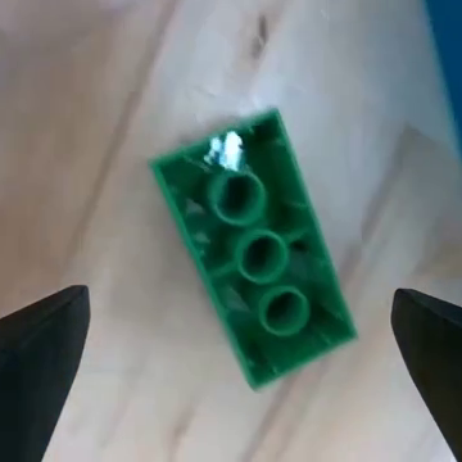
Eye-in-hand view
can see the green brick = YES
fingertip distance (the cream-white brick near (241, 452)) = not in view
